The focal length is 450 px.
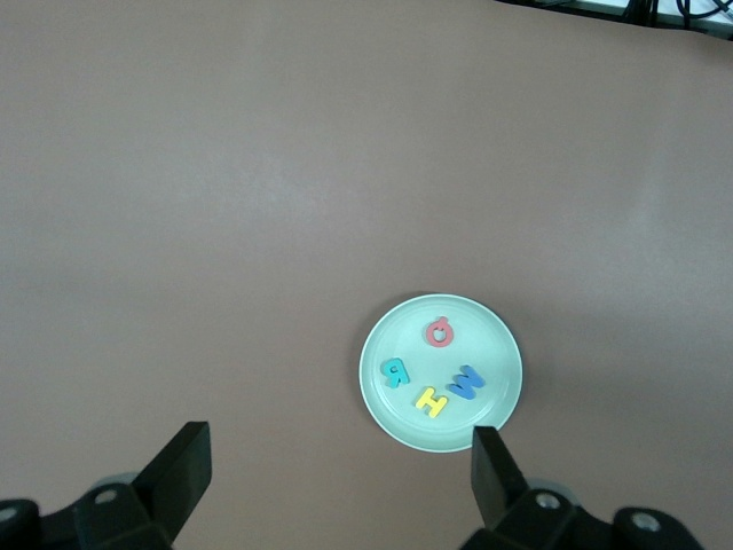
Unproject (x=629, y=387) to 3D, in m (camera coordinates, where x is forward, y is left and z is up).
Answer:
(0.558, -0.328, -0.137)

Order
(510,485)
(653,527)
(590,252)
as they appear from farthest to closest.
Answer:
(590,252), (510,485), (653,527)

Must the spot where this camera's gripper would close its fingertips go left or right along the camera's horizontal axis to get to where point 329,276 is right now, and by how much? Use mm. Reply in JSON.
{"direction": "left", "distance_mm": 42}

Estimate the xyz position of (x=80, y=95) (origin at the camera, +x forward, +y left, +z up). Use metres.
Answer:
(0.571, 0.376, 0.239)

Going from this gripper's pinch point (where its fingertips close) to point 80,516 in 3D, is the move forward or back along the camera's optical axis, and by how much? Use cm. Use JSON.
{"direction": "back", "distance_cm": 6.6}

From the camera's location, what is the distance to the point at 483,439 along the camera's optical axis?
137mm

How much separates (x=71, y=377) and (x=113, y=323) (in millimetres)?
99

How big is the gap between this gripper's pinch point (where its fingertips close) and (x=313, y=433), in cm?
45.2

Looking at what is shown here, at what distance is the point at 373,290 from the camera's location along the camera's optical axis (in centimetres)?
56.8

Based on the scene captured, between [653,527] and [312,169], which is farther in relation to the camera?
[312,169]

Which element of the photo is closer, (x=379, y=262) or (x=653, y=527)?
(x=653, y=527)

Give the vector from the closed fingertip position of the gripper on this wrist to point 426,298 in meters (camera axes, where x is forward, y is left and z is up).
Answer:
(0.374, -0.079, 0.040)

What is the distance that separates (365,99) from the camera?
0.550 m

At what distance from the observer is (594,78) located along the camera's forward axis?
0.533 metres

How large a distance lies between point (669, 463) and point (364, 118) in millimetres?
585

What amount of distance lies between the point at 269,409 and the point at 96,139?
0.421 metres

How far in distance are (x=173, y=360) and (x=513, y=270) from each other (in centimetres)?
46.1

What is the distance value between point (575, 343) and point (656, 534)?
508 millimetres

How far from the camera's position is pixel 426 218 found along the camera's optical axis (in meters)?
0.557

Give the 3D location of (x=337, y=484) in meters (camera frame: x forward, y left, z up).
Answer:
(0.592, 0.044, -0.273)

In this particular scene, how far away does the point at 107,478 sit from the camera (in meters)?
0.611

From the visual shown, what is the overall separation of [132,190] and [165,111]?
111 millimetres

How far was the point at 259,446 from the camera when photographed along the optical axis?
59.5cm

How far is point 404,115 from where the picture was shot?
549mm

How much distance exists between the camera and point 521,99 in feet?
1.769

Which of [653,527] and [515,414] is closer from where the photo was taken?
[653,527]

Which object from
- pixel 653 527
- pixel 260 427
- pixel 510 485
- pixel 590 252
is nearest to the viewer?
pixel 653 527
